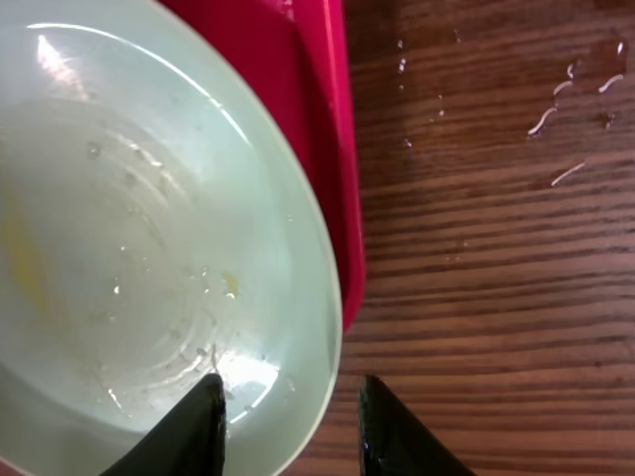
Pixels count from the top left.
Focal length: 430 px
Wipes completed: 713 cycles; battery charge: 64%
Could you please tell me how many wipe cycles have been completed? 713 cycles
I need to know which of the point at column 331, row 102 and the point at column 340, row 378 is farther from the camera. the point at column 340, row 378
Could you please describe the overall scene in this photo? A pale green plate with wet spots and yellowish smears rests partly over a red item on a brown, wood-grained surface. Small drops of liquid are scattered on the surface to the right. Two dark gripper fingers reach in from the bottom edge, on either side of the plate's rim.
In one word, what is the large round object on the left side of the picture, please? Plate
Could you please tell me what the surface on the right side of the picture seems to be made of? It seems to be made of wood, or something with a wood-grain finish.
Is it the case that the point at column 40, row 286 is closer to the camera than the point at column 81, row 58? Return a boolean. false
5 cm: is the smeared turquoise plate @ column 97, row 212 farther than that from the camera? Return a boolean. true
